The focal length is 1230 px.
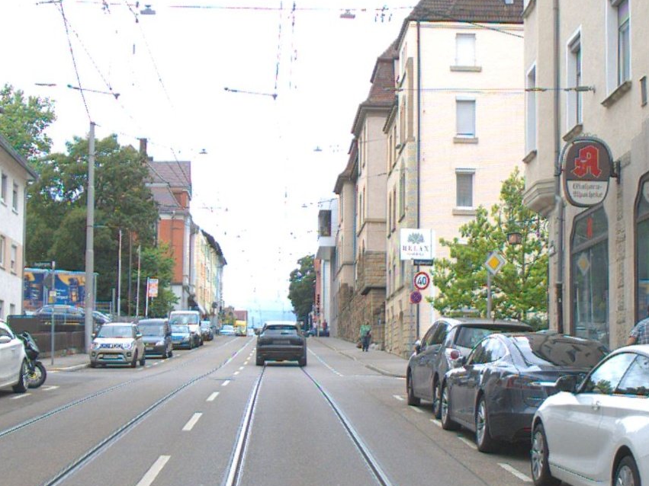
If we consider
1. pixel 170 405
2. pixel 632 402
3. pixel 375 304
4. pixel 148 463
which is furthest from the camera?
pixel 375 304

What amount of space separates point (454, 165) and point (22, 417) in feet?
136

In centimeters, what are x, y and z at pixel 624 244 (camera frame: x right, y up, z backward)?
(532, -3, -2196)

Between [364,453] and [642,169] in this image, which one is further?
[642,169]

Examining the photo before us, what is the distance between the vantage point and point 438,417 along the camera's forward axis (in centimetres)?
2007

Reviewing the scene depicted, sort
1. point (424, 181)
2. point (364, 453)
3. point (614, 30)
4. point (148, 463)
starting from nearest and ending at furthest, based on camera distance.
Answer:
point (148, 463) → point (364, 453) → point (614, 30) → point (424, 181)

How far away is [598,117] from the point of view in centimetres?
2389

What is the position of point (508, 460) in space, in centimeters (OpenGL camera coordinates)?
(209, -236, -1395)

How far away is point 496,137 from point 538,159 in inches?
1214

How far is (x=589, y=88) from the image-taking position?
2428cm

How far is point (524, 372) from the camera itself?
14.4 meters

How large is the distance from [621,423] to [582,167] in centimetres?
1305

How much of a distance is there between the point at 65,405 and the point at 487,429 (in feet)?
27.2

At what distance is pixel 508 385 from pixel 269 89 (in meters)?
11.0

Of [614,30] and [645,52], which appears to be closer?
[645,52]

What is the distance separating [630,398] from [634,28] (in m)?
13.3

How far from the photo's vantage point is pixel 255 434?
15907 mm

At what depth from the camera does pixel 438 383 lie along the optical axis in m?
20.4

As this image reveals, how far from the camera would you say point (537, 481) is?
12.1 metres

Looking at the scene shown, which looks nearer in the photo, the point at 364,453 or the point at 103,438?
the point at 364,453

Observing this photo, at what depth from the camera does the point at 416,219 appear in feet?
188

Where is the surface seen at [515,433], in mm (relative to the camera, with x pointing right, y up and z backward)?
(2240, -2133, -14368)

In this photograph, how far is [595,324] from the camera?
2543 centimetres
